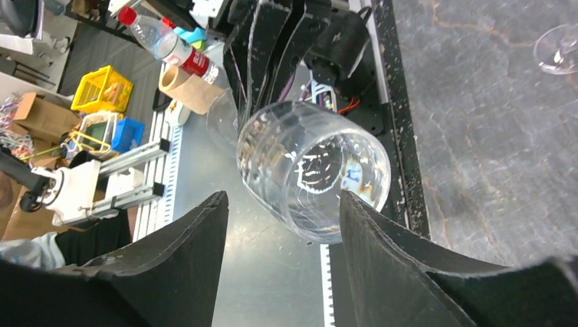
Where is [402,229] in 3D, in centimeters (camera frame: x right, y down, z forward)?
(3.3, 1.9, 9.8)

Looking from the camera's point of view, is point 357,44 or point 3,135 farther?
point 3,135

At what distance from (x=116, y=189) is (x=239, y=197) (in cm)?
41.3

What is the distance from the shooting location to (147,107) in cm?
243.7

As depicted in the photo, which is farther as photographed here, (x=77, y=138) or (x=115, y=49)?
(x=115, y=49)

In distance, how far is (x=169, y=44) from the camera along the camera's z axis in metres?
0.649

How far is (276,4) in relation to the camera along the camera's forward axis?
204 mm

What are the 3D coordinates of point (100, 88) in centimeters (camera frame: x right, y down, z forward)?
(-151.6, -60.6, 262.7)

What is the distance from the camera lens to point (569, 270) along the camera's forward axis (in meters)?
0.034

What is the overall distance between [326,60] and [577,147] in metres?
0.295

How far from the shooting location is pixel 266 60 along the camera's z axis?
239mm

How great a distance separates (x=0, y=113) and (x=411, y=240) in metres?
3.479

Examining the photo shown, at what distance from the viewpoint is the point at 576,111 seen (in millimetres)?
369

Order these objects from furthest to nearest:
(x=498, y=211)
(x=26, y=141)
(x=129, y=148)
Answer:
(x=26, y=141) → (x=129, y=148) → (x=498, y=211)

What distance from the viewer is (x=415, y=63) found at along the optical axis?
1.628 feet

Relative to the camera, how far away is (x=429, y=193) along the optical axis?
0.427 m

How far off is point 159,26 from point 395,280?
0.690m

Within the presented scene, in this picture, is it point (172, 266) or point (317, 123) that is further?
point (317, 123)

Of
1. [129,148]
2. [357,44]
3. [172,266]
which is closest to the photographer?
[172,266]

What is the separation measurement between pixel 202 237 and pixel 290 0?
0.167m

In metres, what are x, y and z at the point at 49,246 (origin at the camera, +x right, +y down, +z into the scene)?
(-0.703, 0.243, 0.959)

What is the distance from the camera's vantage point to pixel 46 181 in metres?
0.809
